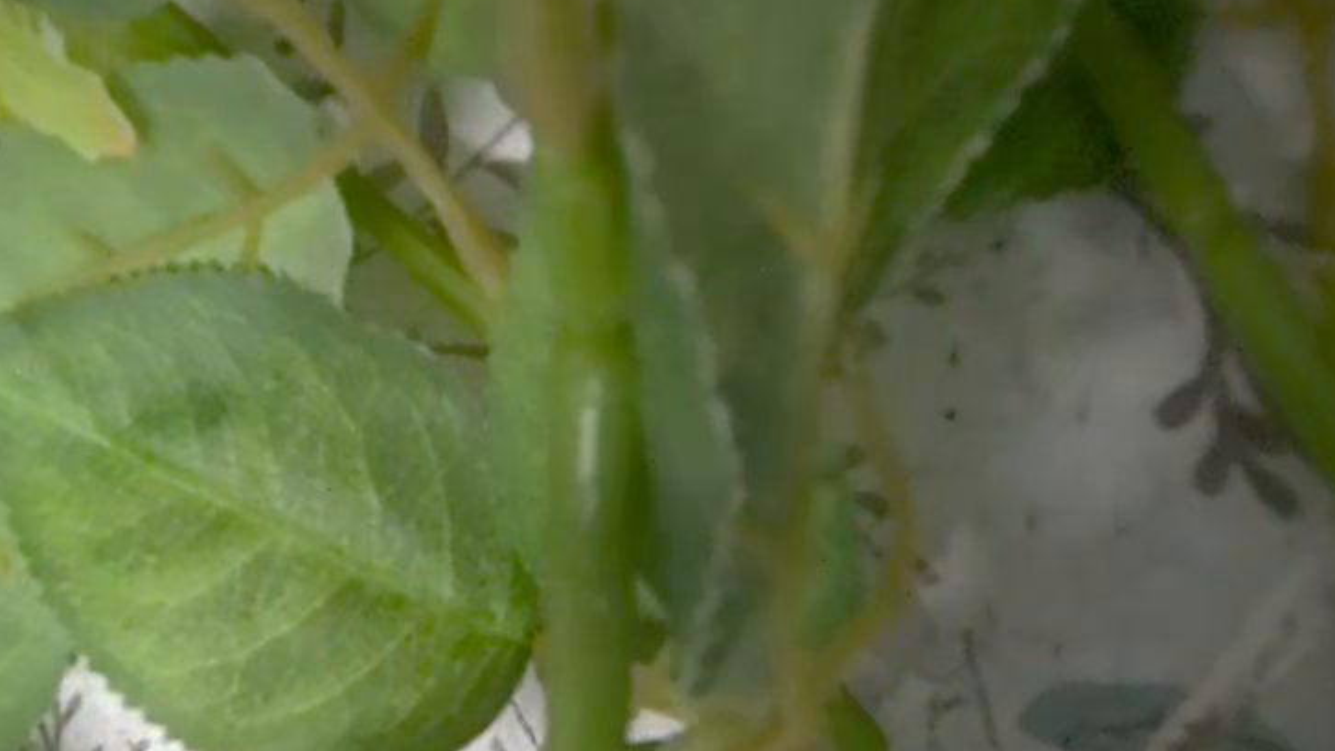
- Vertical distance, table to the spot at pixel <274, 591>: 25 mm.
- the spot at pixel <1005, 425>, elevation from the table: 0 mm.
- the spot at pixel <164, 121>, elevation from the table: 25 mm.
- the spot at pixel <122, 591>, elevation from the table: 29 mm.
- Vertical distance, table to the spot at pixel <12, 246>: 29 mm.
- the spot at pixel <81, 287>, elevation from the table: 29 mm.
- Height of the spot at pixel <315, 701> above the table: 24 mm.
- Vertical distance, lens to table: 116 mm.
